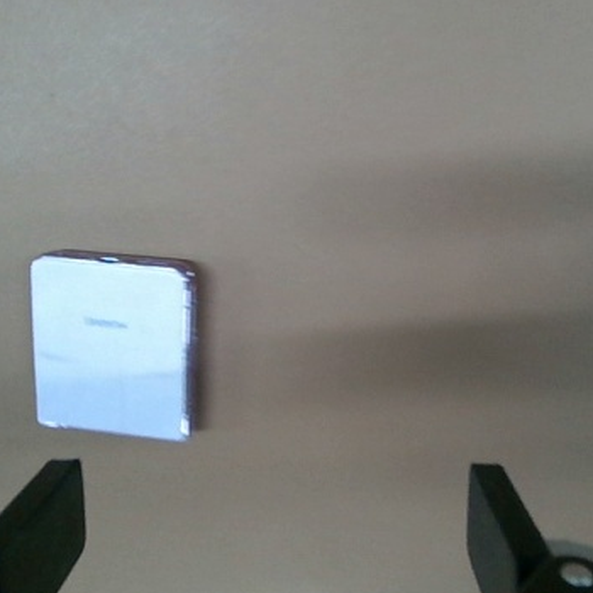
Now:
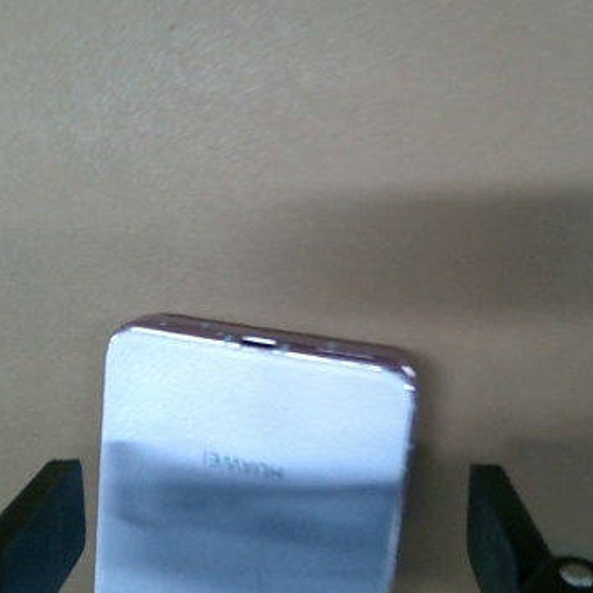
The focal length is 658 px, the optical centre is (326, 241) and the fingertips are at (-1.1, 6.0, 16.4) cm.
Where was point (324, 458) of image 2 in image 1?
[146, 318]
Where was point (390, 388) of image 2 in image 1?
[175, 280]
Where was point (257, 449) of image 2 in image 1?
[113, 314]
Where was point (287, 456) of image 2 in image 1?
[128, 318]
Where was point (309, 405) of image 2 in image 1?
[136, 291]
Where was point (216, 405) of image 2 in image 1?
[89, 294]
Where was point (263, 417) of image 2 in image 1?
[114, 298]
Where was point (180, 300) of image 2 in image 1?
[71, 241]
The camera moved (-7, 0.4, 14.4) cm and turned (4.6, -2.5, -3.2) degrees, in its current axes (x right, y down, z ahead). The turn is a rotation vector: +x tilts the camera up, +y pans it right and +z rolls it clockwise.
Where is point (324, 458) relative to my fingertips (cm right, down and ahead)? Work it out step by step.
In image 1: (146, 318)
Lens distortion: small
With the camera's turn undone = (146, 318) rotated by (-4.6, 2.5, 3.2) degrees = (169, 362)
Parallax in x = 169 - 324 = -155 px
Pixels from centre = 169 - 326 = -157 px
Depth = (focal length * move right - pixels from centre * move ahead) / parallax = (658 * (-7) - (-157) * 14.4) / (-155) = (-4606 - (-2260.8)) / (-155) = -2345.2 / (-155) = 15.1 cm
Right of the camera = (x - centre x) * depth / focal length = (324 - 326) * 15.1 / 658 = 0.0 cm
Down from the camera = (y - centre y) * depth / focal length = (458 - 241) * 15.1 / 658 = 5.0 cm
From the fingertips = (right, down, depth) - fingertips = (0.0, 5.0, 15.1) - (-1.1, 6.0, 16.4) = (1.1, -1.0, -1.3) cm
Is that point where the fingertips would close? maybe
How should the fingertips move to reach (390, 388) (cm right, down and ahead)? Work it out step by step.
In image 1: (175, 280)
Lens distortion: small
With the camera's turn undone = (175, 280) rotated by (-4.6, 2.5, 3.2) degrees = (201, 325)
Parallax in x = 201 - 390 = -189 px
Pixels from centre = 201 - 326 = -125 px
Depth = (focal length * move right - pixels from centre * move ahead) / parallax = (658 * (-7) - (-125) * 14.4) / (-189) = (-4606 - (-1800)) / (-189) = -2806 / (-189) = 14.8 cm
Right of the camera = (x - centre x) * depth / focal length = (390 - 326) * 14.8 / 658 = 1.4 cm
Down from the camera = (y - centre y) * depth / focal length = (388 - 241) * 14.8 / 658 = 3.3 cm
From the fingertips = (right, down, depth) - fingertips = (1.4, 3.3, 14.8) - (-1.1, 6.0, 16.4) = (2.5, -2.7, -1.6) cm
Is that point where the fingertips would close? no
